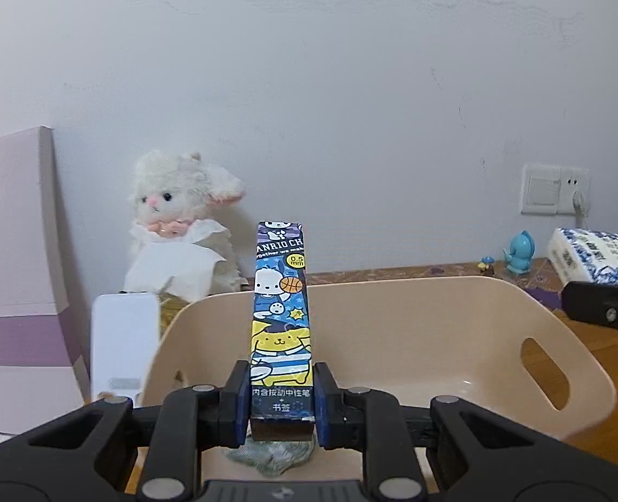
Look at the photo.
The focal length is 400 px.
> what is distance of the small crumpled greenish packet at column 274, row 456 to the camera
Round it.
28 centimeters
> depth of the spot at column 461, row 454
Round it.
7 centimeters
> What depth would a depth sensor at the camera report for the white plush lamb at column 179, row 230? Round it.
50 centimeters
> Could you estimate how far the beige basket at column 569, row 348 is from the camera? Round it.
25 centimeters
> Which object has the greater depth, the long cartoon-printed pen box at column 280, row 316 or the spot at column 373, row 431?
the long cartoon-printed pen box at column 280, row 316
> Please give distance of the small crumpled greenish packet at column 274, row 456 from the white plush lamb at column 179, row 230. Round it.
32 centimeters
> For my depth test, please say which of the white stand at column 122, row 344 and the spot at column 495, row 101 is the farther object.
the spot at column 495, row 101
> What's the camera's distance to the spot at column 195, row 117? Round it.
56 centimeters
